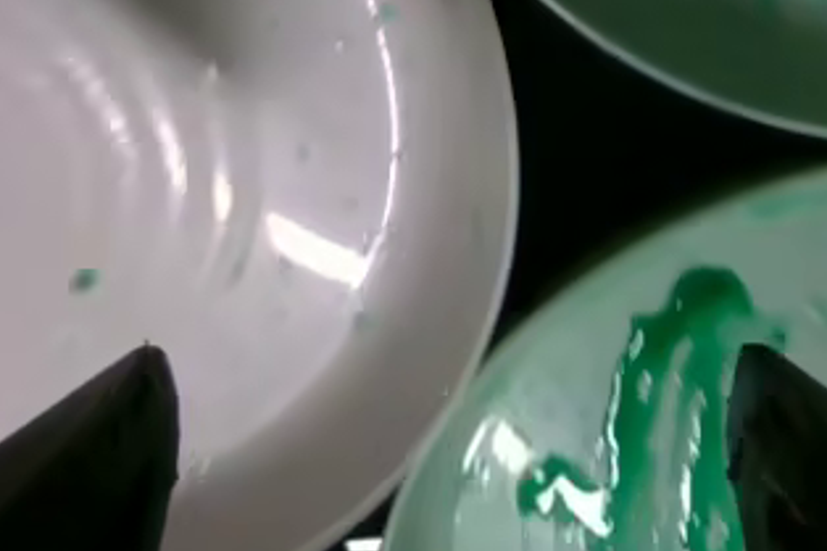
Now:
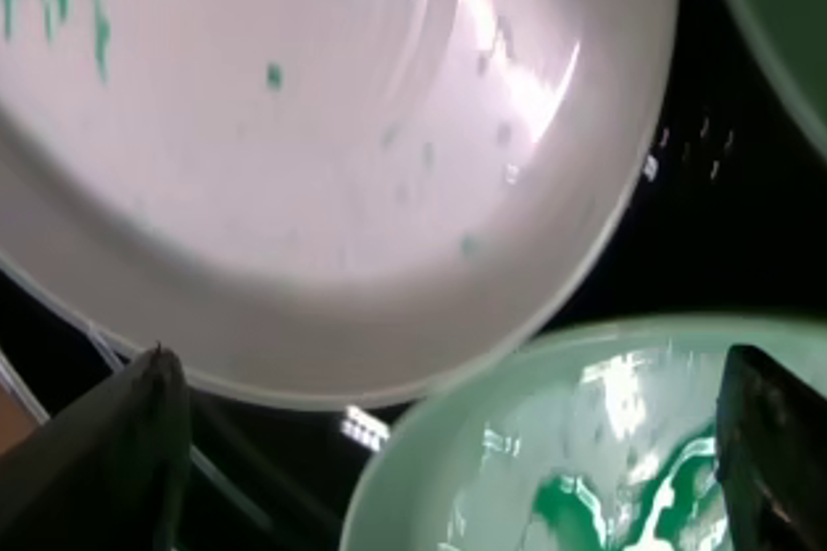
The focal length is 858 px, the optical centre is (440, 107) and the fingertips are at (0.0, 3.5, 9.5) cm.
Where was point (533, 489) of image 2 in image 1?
[513, 493]
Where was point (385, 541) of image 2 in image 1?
out of view
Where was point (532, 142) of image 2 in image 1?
[385, 195]
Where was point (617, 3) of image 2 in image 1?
[406, 35]
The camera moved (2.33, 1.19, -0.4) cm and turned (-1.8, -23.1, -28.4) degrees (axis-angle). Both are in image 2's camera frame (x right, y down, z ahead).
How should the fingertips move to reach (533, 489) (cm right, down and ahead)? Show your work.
In image 1: (513, 493)
Lens distortion: small
Corrected for the turn = (513, 493) rotated by (1.8, 23.1, 28.4) degrees = (664, 563)
Disparity in x = 664 - 533 = 131 px
Pixels from centre = 664 - 440 = 224 px
Depth = (focal length * move right - pixels from centre * move ahead) / disparity = (858 * 2.33 - 224 * (-0.4)) / 131 = (1999.14 - (-89.6)) / 131 = 2088.74 / 131 = 15.9 cm
Right of the camera = (x - centre x) * depth / focal length = (533 - 440) * 15.9 / 858 = 1.7 cm
Down from the camera = (y - centre y) * depth / focal length = (489 - 107) * 15.9 / 858 = 7.1 cm
From the fingertips = (right, down, depth) - fingertips = (1.7, 7.1, 15.9) - (0.0, 3.5, 9.5) = (1.7, 3.6, 6.4) cm
Would the fingertips close on that exact spot? no
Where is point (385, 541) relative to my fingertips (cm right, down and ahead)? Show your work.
In image 1: out of view, so can't triangulate
Estimated depth: about 17.4 cm
Right of the camera = (x - centre x) * depth / focal length = (385 - 440) * 17.4 / 858 = -1.1 cm
Down from the camera = (y - centre y) * depth / focal length = (541 - 107) * 17.4 / 858 = 8.8 cm
From the fingertips = (right, down, depth) - fingertips = (-1.1, 8.8, 17.4) - (0.0, 3.5, 9.5) = (-1.1, 5.3, 7.9) cm
Would the fingertips close on that exact spot? no
